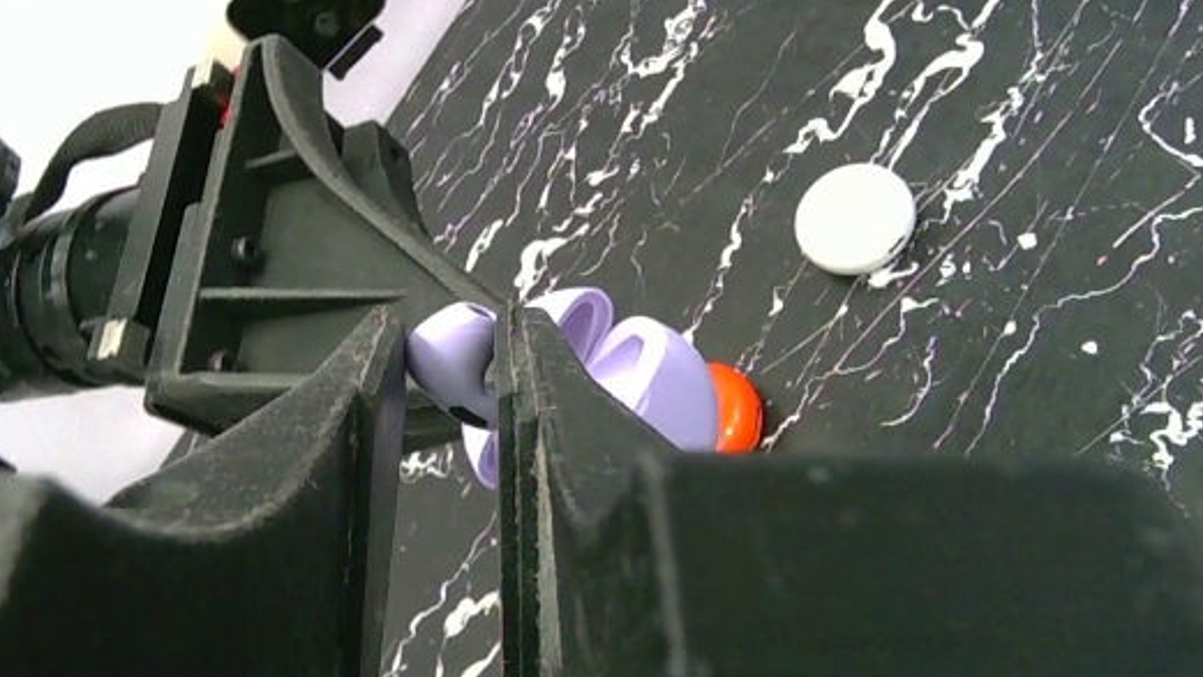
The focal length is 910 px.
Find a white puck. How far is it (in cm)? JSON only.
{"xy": [857, 213], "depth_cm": 37.9}
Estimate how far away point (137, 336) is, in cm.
20.4
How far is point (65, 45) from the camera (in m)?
0.632
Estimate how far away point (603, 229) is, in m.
0.502
